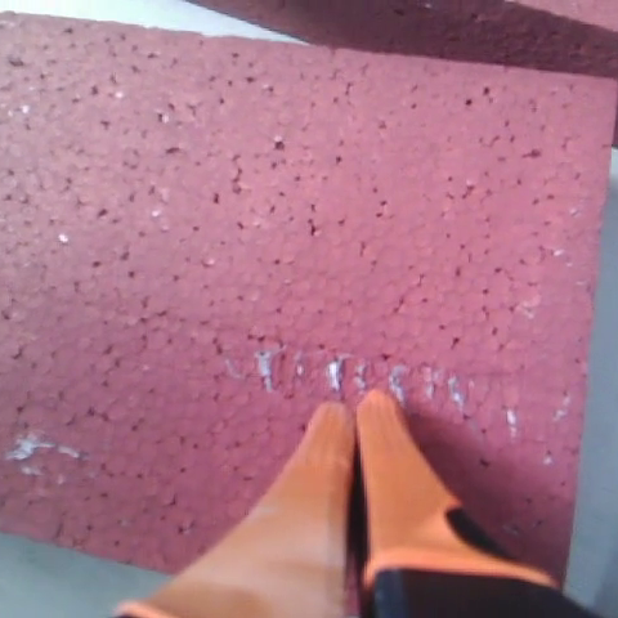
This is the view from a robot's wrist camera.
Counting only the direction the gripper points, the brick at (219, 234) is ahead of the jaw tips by 2.6cm.
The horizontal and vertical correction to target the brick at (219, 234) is 2.9cm left and 3.5cm up.
